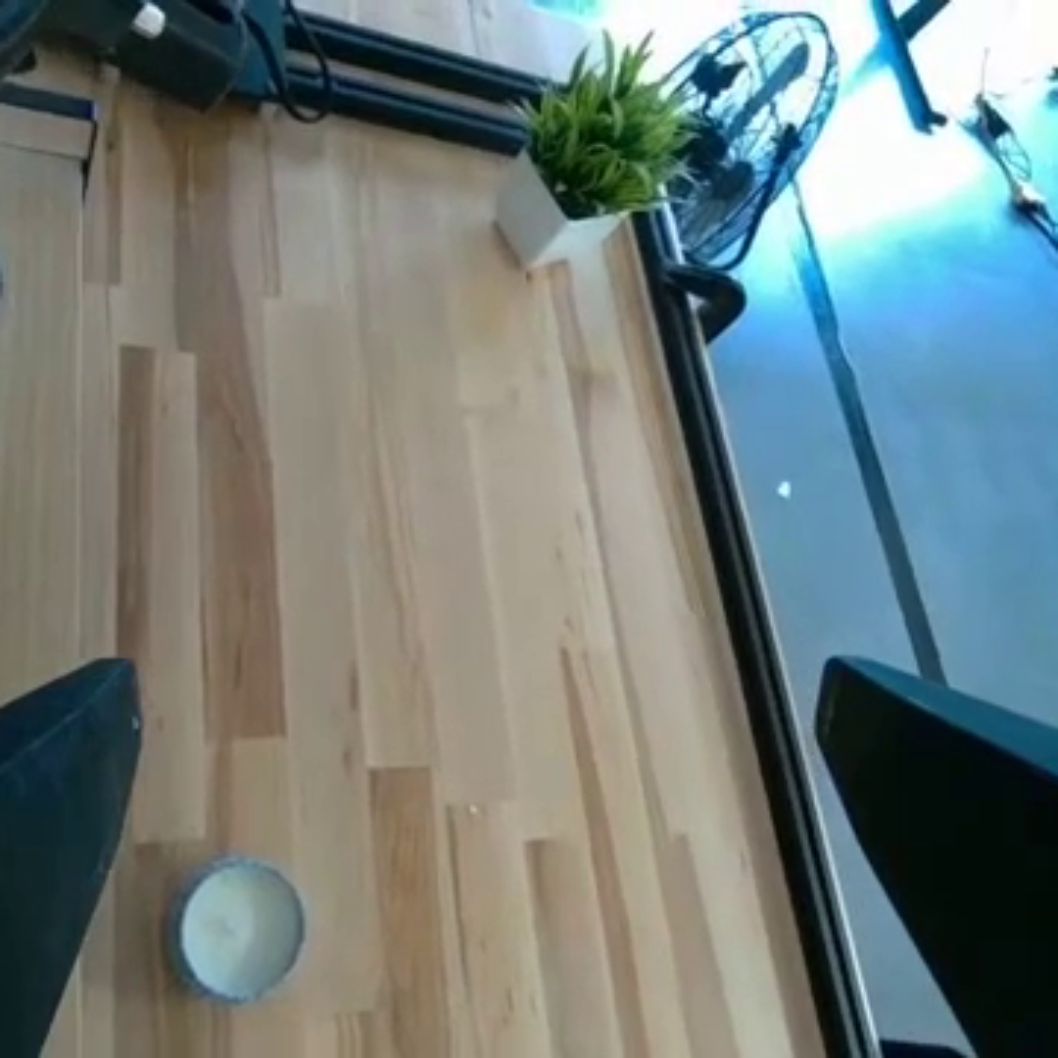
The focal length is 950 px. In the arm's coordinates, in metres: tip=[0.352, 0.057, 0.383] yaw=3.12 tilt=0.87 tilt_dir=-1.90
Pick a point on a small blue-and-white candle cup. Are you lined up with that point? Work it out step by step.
Small blue-and-white candle cup: at (236, 930)
Going straight down, the gripper lands at: (139, 917)
Offset right in the picture ~ 0.042 m
Offset up in the picture ~ -0.005 m
Picture right, in the arm's axes = (cos(yaw), sin(yaw)) = (cos(3.12), sin(3.12)) = (-1.000, 0.022)
Picture up, in the arm's axes = (-sin(yaw), cos(yaw)) = (-0.022, -1.000)
Move = offset right * picture right + offset up * picture up = 0.042 * (-1.000, 0.022) + (-0.005) * (-0.022, -1.000) = (-0.042, 0.006) m
New position = tip + move = (0.352, 0.057) + (-0.042, 0.006) = (0.310, 0.063) m
Length of the move = sqrt((-0.042)**2 + 0.006**2) = 0.042 m
Lined up (within 0.02 m)? 0.042 >= 0.02, so no
